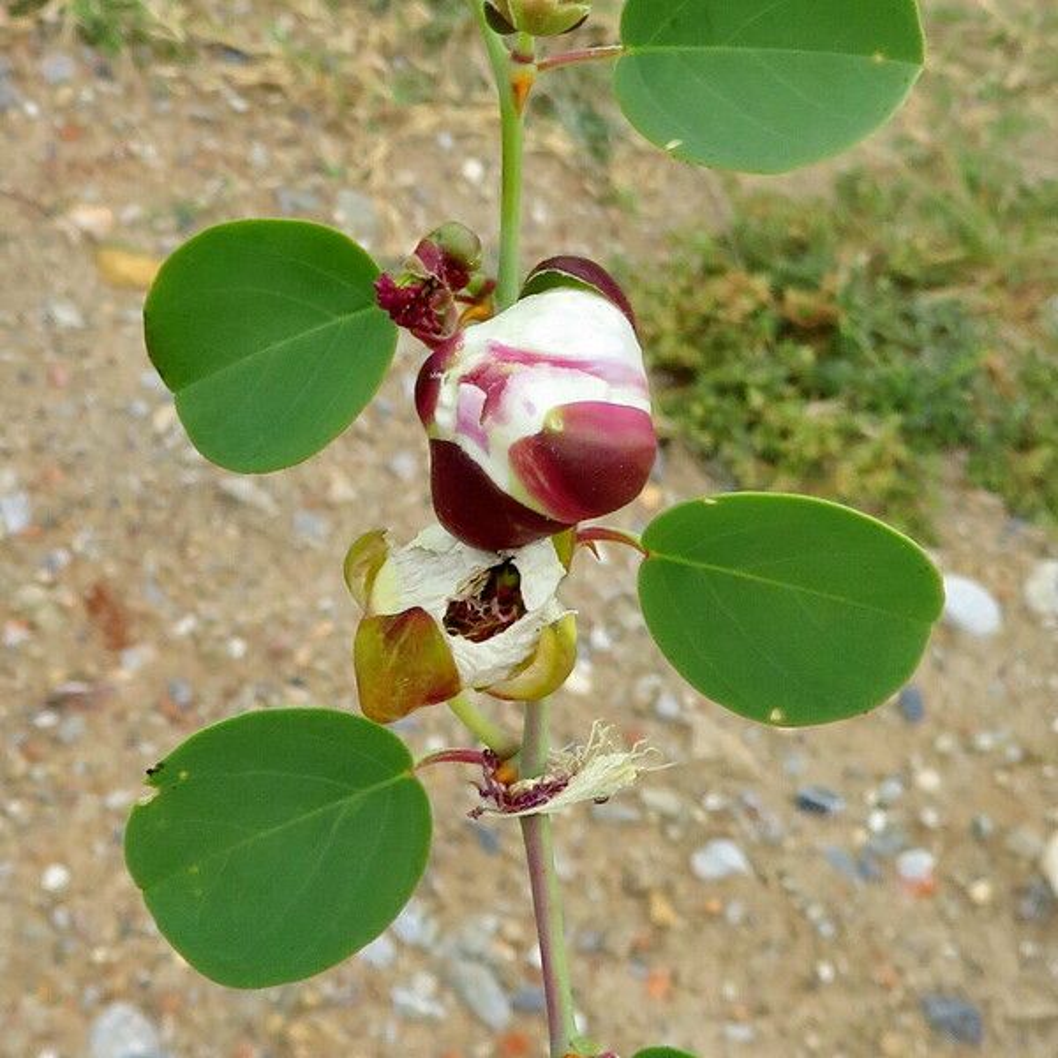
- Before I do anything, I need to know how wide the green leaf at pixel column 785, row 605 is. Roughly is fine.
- 3 centimetres
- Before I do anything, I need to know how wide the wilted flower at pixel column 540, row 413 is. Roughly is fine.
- 3 centimetres
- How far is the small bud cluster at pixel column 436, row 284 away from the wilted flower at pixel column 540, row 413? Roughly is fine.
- 3 centimetres
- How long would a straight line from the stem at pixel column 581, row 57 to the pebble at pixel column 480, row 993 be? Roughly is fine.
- 45 centimetres
